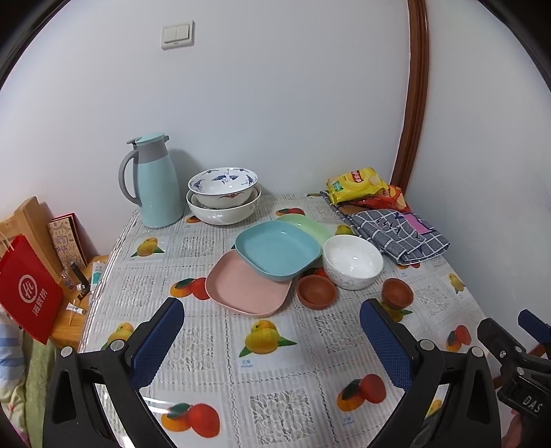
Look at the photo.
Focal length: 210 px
Comparing the table seen at (282, 414) with the blue plate seen at (279, 250), the object at greater depth is the blue plate.
Comparing the light blue thermos jug seen at (153, 183) with the spot at pixel (398, 209), the object at greater depth is the spot at pixel (398, 209).
Comparing the pink plate seen at (246, 288) with the bigger white bowl seen at (222, 204), the object at greater depth is the bigger white bowl.
Comparing the spot at pixel (238, 297) with the grey checked cloth seen at (401, 236), the object at greater depth is the grey checked cloth seen at (401, 236).
Comparing the spot at pixel (256, 299) with the spot at pixel (301, 232), the object at greater depth is the spot at pixel (301, 232).
Comparing the spot at pixel (315, 312) with the spot at pixel (165, 219), the object at greater depth is the spot at pixel (165, 219).
The camera sees the spot at pixel (244, 141) at a depth of 57 centimetres.
